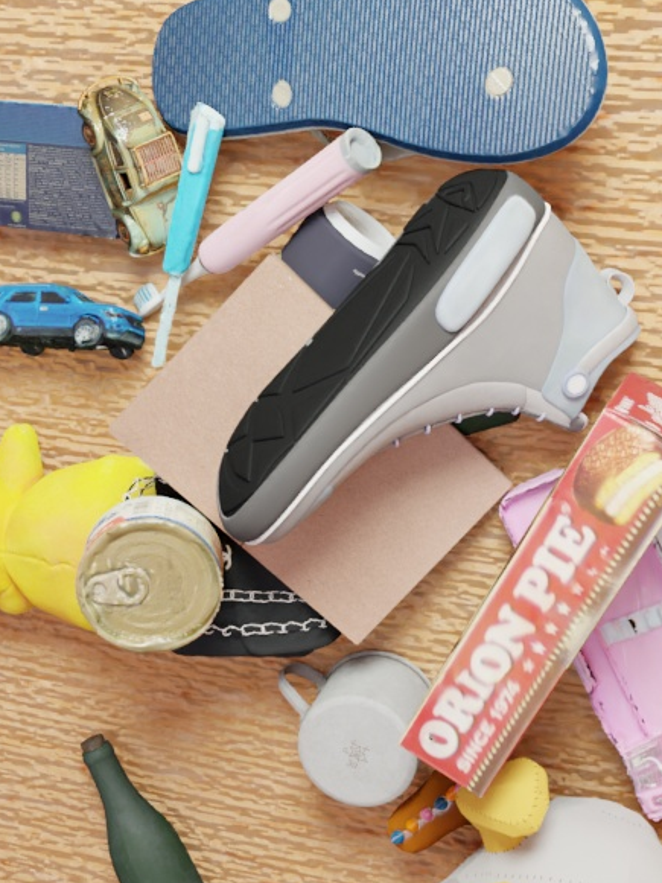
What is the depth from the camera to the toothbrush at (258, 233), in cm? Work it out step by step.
Edge pixels: (138, 311), (375, 138)
Actual span parallel to the image plane: about 17.8 cm
Apparent span = sqrt((375 - 138)^2 + (311 - 138)^2) = 293 px
Focal length: about 1400 px
Distance = focal length * actual span / apparent span = 1400 * 17.8 / 293 = 85.1 cm
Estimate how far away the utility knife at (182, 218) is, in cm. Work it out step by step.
Edge pixels: (210, 106), (157, 368)
Actual span parallel to the image plane: about 16.5 cm
Apparent span = sqrt((210 - 157)^2 + (368 - 106)^2) = 267 px
Distance = focal length * actual span / apparent span = 1400 * 16.5 / 267 = 86.5 cm
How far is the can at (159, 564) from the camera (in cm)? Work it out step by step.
Edge pixels: (149, 495), (149, 652)
Actual span parallel to the image plane: about 9.3 cm
Apparent span = 652 - 495 = 157 px
Distance = focal length * actual span / apparent span = 1400 * 9.3 / 157 = 82.9 cm
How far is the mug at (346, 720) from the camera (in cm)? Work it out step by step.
Edge pixels: (364, 650), (364, 808)
Actual span parallel to the image plane: about 10.4 cm
Apparent span = 808 - 650 = 158 px
Distance = focal length * actual span / apparent span = 1400 * 10.4 / 158 = 92.2 cm
